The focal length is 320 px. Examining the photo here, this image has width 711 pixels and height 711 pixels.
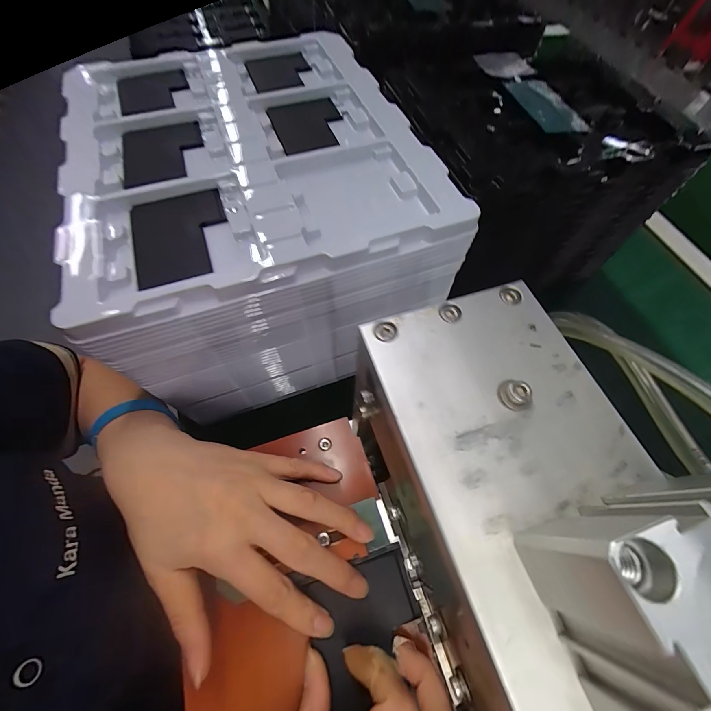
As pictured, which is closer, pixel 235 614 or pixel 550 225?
pixel 235 614

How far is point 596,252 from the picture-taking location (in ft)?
1.336

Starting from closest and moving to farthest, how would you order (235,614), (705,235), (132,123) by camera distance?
(235,614), (132,123), (705,235)

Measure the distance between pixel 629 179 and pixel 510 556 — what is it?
0.376 metres

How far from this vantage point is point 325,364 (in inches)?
13.12

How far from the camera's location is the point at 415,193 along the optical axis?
0.245 meters

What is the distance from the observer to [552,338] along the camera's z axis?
0.433 feet

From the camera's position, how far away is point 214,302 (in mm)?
202

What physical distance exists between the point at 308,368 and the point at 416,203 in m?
0.181

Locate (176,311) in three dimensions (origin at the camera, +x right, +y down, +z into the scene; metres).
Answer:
(-0.110, -0.027, 0.196)

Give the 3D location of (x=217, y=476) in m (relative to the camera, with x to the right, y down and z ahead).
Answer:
(-0.085, 0.075, 0.198)

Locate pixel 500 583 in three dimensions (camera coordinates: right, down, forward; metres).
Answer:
(0.043, 0.068, 0.096)

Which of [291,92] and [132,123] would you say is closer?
[132,123]

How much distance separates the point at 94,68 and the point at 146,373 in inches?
12.19

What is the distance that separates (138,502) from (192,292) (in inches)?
5.10

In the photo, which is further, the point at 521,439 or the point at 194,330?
the point at 194,330

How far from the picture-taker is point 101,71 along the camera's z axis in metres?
0.309

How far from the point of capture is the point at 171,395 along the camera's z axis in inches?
10.96

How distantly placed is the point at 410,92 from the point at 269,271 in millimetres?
277

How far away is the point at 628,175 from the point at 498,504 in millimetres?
361

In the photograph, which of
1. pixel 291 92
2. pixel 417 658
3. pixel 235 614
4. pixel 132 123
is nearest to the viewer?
pixel 417 658

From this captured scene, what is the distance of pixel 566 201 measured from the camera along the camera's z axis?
0.301m

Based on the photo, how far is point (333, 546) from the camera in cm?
20.1
